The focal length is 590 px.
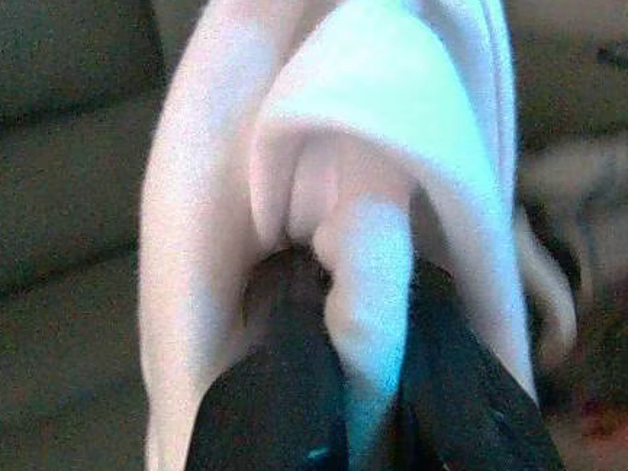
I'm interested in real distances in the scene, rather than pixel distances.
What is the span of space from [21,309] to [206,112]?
0.840 meters

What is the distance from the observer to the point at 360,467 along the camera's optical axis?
0.223ft

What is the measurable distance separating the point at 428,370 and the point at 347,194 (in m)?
0.023

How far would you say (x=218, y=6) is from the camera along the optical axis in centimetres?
8.4

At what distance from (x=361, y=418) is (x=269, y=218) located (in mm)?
34

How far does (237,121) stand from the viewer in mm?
86

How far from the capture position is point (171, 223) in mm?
88

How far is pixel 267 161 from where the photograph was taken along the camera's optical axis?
8.3 centimetres

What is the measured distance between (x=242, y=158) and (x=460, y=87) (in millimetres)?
32

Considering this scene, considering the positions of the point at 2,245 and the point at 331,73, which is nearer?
the point at 331,73

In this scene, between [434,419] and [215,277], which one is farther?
[215,277]

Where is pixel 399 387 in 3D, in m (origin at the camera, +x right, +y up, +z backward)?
(0.010, -0.017, -0.066)

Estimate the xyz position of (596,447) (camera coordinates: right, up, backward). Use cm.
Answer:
(47.5, -35.6, -97.9)

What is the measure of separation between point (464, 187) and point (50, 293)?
86.7 centimetres

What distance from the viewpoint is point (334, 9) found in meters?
0.081

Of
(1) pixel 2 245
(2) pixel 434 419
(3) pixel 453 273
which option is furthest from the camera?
(1) pixel 2 245

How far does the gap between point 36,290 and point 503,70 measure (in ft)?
2.902

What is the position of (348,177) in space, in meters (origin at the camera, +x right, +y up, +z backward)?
(0.004, 0.007, -0.074)

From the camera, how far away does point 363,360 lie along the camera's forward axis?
0.218 feet

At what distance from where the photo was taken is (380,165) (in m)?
0.073

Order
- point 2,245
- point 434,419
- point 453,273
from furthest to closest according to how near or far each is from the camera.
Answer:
point 2,245
point 453,273
point 434,419

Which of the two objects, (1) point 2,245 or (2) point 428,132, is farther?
(1) point 2,245

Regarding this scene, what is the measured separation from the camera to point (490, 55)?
8.1 centimetres
